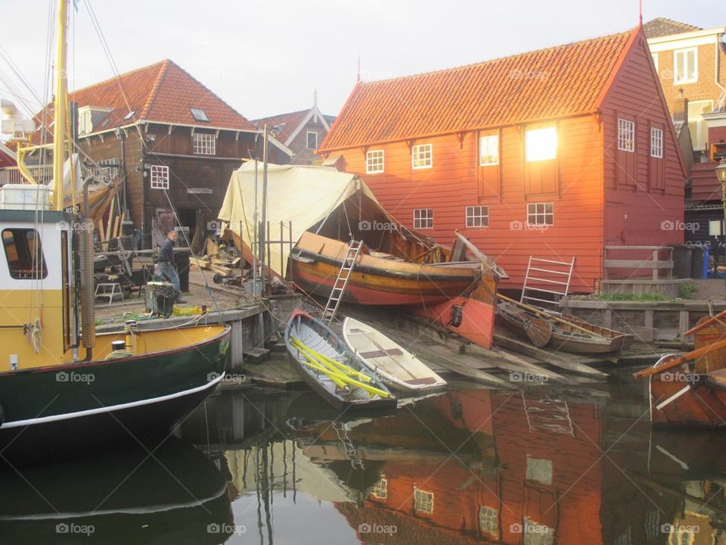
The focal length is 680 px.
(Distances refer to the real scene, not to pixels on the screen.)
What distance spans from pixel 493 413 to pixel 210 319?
6.24 meters

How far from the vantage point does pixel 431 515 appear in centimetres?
877

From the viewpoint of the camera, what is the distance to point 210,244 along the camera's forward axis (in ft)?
85.7

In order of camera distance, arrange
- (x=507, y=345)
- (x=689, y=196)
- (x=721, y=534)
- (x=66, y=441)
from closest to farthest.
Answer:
(x=721, y=534), (x=66, y=441), (x=507, y=345), (x=689, y=196)

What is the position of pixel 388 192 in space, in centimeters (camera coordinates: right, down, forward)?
(94, -296, 2533)

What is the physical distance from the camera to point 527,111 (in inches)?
847

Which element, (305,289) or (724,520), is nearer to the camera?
(724,520)

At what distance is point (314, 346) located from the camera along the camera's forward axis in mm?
15617

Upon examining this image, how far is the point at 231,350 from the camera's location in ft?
50.0

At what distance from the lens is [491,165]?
22469 millimetres

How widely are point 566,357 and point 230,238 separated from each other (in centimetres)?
1147

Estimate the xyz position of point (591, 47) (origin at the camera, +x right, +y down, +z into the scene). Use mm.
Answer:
(7361, -7239, 21969)

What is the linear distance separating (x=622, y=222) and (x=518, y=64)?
676cm

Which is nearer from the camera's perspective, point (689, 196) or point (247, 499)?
point (247, 499)

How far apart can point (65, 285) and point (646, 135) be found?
1871 cm

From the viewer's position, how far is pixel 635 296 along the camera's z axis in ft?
62.7

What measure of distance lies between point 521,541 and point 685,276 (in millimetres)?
16220

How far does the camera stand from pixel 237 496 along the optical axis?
965 centimetres

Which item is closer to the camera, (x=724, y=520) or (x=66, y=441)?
(x=724, y=520)

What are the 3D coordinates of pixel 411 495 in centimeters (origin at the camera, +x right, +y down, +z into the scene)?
(67, 307, 941)

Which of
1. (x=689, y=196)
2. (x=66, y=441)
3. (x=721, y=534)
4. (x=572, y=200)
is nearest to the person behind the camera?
(x=721, y=534)

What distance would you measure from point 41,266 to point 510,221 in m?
15.2

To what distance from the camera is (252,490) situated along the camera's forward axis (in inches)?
388
